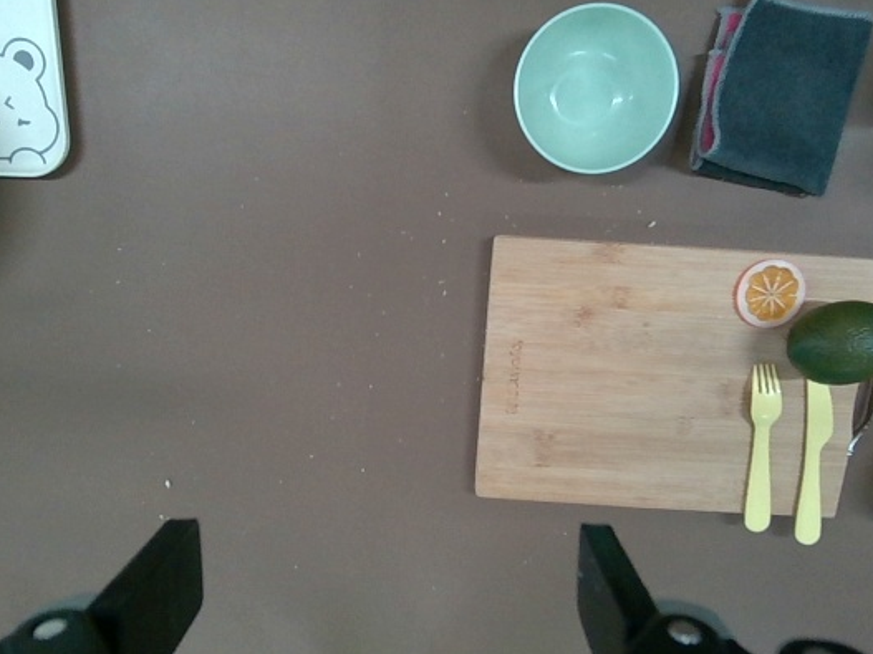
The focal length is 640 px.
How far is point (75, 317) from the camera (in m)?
0.575
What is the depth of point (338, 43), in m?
0.518
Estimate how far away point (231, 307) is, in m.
0.568
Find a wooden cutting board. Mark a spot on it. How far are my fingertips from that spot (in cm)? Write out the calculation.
Where the fingertips would meet: at (395, 539), depth: about 16.4 cm
Wooden cutting board: at (623, 353), depth: about 55.0 cm
Forward = object depth - fingertip depth = 55.0 - 16.4 = 38.6 cm
Right of the fingertips: about 17.0 cm
Down from the fingertips: about -1.9 cm
Total distance = sqrt(forward^2 + right^2 + down^2) = sqrt(38.6^2 + 17.0^2 + (-1.9)^2) = 42.2 cm
